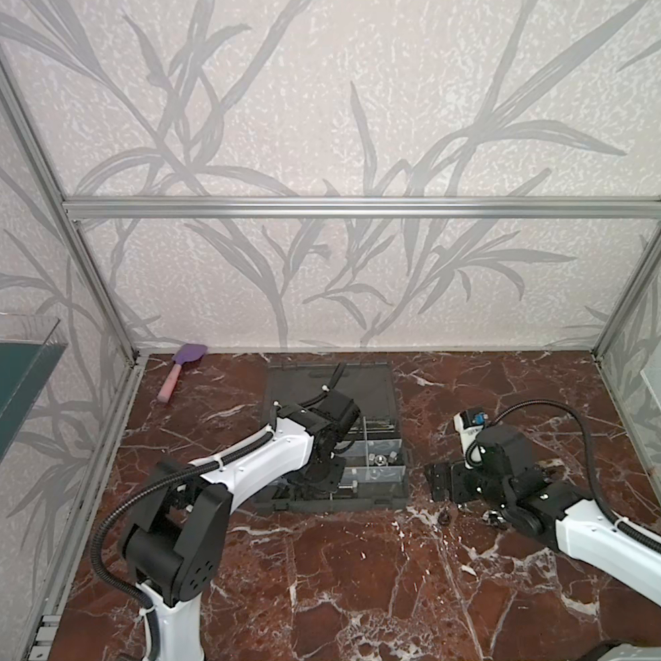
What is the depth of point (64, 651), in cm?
81.6
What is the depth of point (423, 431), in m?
1.082
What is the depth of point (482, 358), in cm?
123.4
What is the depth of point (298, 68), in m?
0.804
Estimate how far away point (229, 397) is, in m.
1.153
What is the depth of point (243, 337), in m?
1.256
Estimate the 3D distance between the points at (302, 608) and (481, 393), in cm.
62.9
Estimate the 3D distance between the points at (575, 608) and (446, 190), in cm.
80.1
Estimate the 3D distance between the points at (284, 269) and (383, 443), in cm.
44.2
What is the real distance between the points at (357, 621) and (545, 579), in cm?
34.3
